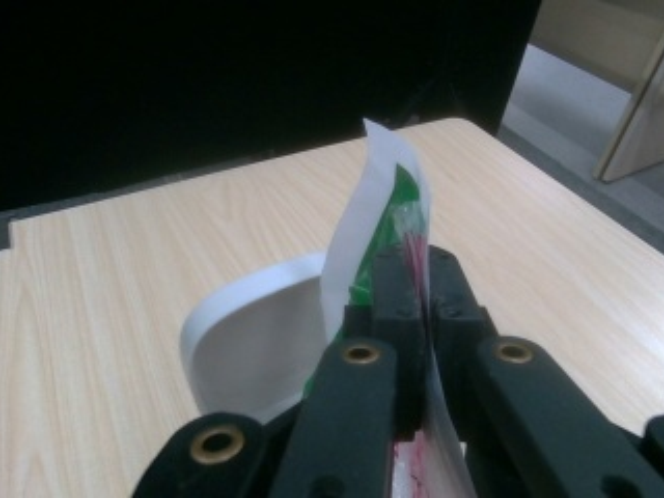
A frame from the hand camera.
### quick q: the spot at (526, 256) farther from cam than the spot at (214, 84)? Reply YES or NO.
NO.

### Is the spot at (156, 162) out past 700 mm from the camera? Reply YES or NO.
YES.

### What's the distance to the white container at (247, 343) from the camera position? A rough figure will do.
~151 mm.

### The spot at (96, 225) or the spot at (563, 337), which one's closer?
The spot at (563, 337).

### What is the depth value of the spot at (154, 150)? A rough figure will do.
~902 mm.

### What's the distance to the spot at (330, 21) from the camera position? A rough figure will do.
~911 mm.

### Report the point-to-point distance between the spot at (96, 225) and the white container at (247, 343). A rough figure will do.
~335 mm.

